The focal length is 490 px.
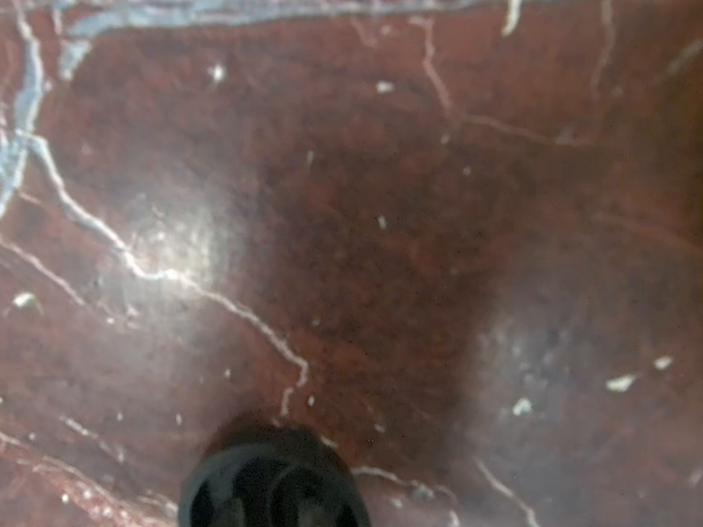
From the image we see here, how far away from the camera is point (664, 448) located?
95mm

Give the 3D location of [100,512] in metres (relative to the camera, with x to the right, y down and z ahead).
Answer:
(-0.054, 0.050, 0.100)

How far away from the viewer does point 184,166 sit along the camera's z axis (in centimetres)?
7.5

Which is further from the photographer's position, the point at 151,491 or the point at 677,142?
the point at 151,491

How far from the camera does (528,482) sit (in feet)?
0.318

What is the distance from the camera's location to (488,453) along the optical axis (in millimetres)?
95

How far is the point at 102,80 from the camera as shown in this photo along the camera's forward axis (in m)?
0.070

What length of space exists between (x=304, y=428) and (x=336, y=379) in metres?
0.012

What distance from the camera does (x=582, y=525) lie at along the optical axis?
0.329 ft

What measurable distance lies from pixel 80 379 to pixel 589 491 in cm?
9.5

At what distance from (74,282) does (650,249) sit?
0.307ft

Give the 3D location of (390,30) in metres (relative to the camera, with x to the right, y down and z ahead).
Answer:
(0.005, -0.031, 0.070)

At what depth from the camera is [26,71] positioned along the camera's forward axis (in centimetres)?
6.9

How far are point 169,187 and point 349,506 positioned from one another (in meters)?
0.062

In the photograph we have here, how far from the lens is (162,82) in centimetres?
7.1

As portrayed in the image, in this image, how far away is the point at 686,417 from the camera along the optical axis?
9.2 cm

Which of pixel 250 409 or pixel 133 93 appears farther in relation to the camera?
pixel 250 409

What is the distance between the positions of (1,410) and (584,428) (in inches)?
4.34

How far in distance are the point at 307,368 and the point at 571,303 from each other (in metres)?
0.044

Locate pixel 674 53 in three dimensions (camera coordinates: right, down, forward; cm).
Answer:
(4.2, -2.6, 7.2)
